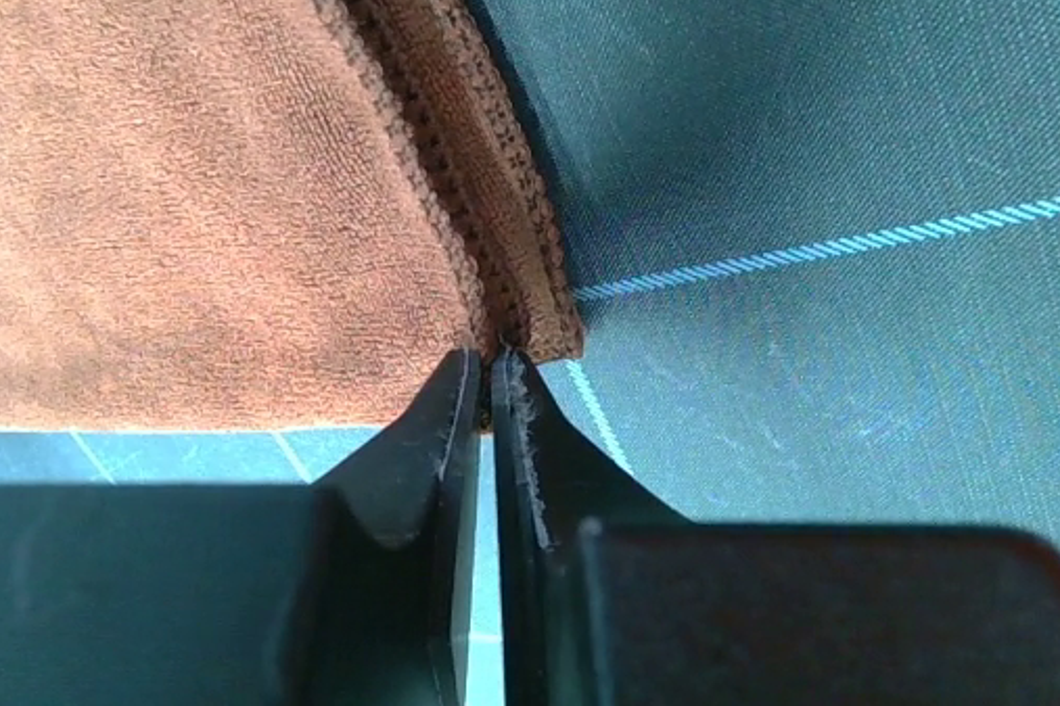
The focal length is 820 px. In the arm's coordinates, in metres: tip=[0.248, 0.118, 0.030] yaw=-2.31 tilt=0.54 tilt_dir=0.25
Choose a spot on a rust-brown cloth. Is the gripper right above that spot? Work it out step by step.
Rust-brown cloth: at (178, 155)
Spot straight below the gripper: (493, 362)
Gap right in the image: about -0.070 m
Gap up in the image: about 0.027 m
Image right, in the arm's axes = (cos(yaw), sin(yaw)) = (cos(-2.31), sin(-2.31)) = (-0.674, -0.739)
Image up, in the arm's axes = (-sin(yaw), cos(yaw)) = (0.739, -0.674)
Move = gap right * image right + gap up * image up = -0.070 * (-0.674, -0.739) + 0.027 * (0.739, -0.674) = (0.067, 0.034) m
New position = tip + move = (0.248, 0.118) + (0.067, 0.034) = (0.315, 0.152) m
Length of the move = sqrt(0.067^2 + 0.034^2) = 0.075 m
Lined up (within 0.02 m)? 0.075 >= 0.02, so no
